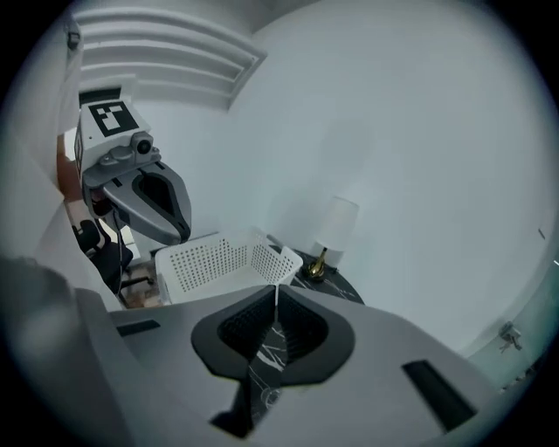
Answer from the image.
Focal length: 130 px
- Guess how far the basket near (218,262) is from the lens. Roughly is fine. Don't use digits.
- Eighteen inches.
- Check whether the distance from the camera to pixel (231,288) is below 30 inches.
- Yes.
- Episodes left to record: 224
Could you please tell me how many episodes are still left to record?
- There are 224 episodes left to record.
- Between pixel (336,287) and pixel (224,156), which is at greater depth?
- Pixel (224,156).
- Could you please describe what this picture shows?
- A wide-angle view from a robot's wrist or hand-held gripper shows its dark-tipped jaws in front of a dark marbled surface with a perforated basket and a lamp, while another gripper with a square black-and-white marker is at the left.
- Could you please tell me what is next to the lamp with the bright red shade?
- The lampshade is white, not red; a basket is beside it.
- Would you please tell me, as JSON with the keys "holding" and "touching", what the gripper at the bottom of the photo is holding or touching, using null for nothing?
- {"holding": null, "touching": null}
